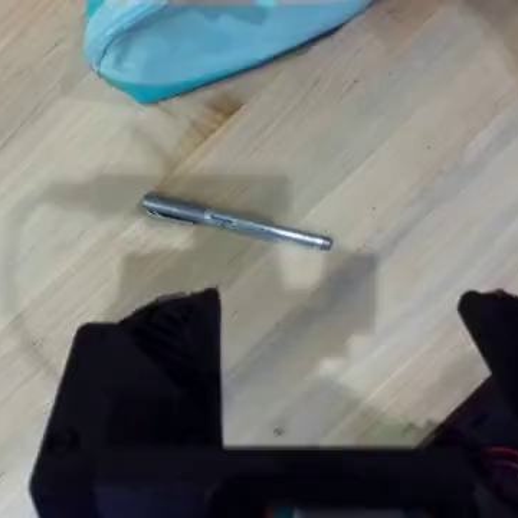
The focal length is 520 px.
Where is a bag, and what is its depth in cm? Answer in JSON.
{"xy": [199, 43], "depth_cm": 32.6}
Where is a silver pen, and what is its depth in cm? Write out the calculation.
Pixel: (235, 223)
Edge pixels: (141, 201), (333, 245)
Size in the image = √((333 − 141)² + (245 − 201)²) = 197 px
Physical size ≈ 14.4 cm
Distance from the camera = focal length × physical size ÷ size in the image = 520 × 14.4 ÷ 197 = 38.0 cm
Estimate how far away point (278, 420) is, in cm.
40.3
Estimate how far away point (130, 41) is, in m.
0.31
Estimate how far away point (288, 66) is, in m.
0.38
